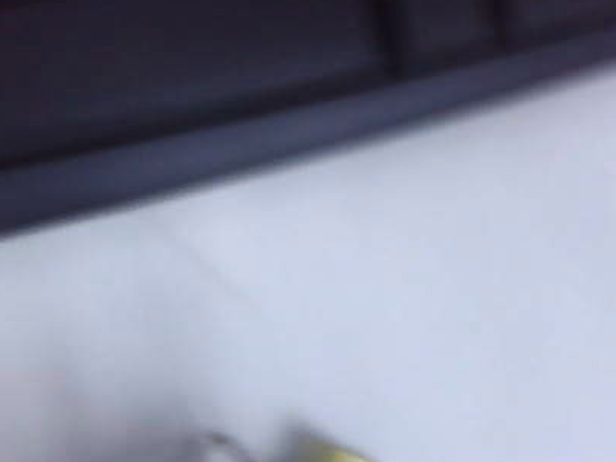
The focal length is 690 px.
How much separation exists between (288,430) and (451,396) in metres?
0.033

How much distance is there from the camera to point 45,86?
0.339 feet

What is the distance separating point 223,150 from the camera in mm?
116

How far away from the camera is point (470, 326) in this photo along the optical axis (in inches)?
5.35

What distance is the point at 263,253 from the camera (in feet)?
0.419

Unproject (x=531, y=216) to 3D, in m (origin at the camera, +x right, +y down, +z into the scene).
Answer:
(0.047, -0.003, 0.145)

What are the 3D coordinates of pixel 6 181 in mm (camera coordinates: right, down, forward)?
(-44, -7, 104)

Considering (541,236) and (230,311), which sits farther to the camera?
(541,236)

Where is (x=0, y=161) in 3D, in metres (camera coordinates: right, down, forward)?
(-0.045, -0.010, 0.103)

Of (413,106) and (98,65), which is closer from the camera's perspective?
(98,65)

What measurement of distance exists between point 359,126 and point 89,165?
0.047m

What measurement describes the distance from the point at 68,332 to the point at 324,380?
45mm

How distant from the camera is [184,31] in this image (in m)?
0.109

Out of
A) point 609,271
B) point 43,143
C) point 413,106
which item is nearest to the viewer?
point 43,143

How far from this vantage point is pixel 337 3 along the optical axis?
0.117 m

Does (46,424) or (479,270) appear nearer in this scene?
(46,424)

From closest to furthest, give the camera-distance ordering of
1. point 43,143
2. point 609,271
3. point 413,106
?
point 43,143, point 413,106, point 609,271

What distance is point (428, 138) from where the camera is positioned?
142mm

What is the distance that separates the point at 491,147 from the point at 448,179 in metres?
0.013

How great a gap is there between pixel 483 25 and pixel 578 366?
2.78 inches

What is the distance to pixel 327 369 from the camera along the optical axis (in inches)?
4.98

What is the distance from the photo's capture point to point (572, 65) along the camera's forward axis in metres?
0.137

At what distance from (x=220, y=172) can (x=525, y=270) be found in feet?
0.219
